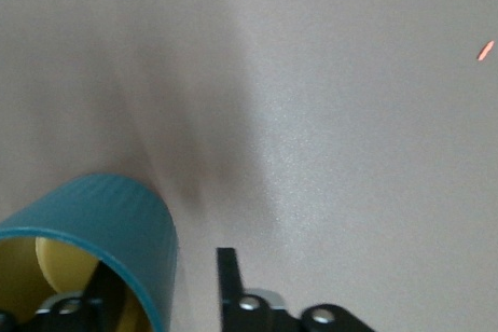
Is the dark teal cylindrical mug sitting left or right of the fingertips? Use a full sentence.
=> For alignment with the dark teal cylindrical mug, the direction of travel is left.
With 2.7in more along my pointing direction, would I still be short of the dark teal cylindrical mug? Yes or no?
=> No.
